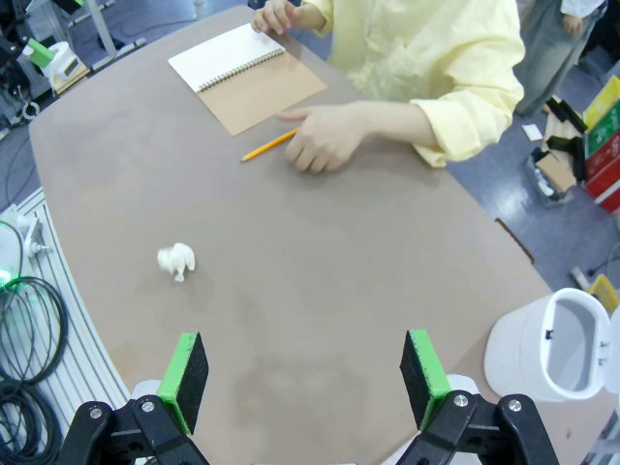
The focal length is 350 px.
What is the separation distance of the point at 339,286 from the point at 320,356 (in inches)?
3.85

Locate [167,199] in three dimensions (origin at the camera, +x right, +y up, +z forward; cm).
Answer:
(-22.1, 6.5, 51.2)

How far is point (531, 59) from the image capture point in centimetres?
144.0

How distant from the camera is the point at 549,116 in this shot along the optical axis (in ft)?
6.19

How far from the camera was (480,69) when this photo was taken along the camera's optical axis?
0.48m

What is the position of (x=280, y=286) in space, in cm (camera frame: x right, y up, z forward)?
(-3.9, -6.1, 46.9)

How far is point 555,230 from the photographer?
1570 mm

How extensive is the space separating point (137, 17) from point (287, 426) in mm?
2875

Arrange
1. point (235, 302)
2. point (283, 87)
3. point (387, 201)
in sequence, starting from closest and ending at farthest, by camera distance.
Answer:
point (235, 302) → point (387, 201) → point (283, 87)

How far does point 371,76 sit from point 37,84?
2417 mm

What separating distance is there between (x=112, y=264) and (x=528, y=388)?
1.929ft

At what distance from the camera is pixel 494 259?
1.644 feet

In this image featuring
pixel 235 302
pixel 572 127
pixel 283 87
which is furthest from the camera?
pixel 572 127

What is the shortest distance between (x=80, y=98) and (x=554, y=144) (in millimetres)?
2325

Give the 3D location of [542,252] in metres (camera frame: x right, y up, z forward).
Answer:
(1.178, -0.057, 1.519)

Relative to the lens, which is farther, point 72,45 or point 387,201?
point 72,45

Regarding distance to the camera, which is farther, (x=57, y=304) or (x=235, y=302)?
(x=57, y=304)

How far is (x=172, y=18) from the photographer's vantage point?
6.686ft

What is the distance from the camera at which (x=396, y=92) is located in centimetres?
64.1

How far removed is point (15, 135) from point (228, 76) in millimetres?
2218

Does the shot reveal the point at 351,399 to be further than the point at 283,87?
No

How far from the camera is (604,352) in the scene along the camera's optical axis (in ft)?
1.02

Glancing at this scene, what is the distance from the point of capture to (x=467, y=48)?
1.573 feet
